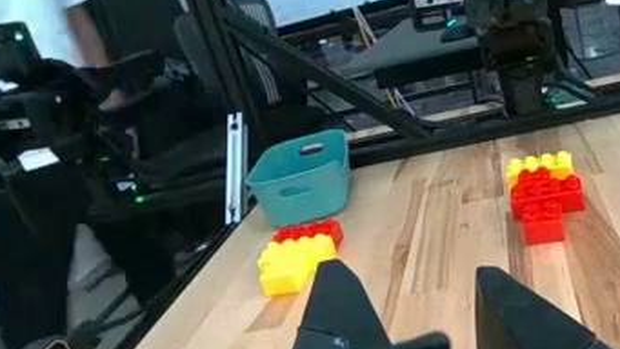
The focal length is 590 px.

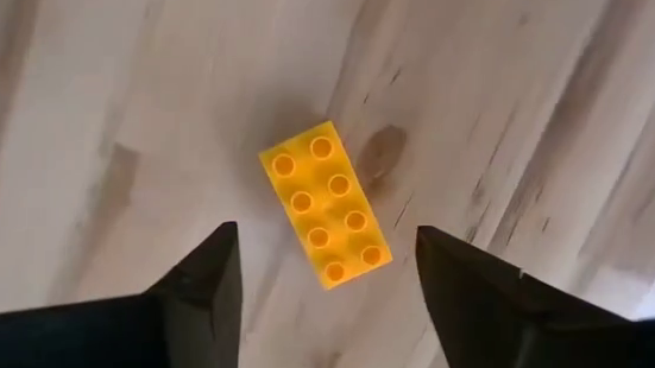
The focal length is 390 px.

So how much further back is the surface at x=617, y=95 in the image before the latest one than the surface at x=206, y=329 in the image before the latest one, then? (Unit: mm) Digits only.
174
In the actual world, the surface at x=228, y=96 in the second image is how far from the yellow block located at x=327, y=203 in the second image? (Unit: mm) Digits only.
62
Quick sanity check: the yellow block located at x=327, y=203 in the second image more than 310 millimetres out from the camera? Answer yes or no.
no
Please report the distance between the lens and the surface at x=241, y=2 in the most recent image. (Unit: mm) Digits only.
157
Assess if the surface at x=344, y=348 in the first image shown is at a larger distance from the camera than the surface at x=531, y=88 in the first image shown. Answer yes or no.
no
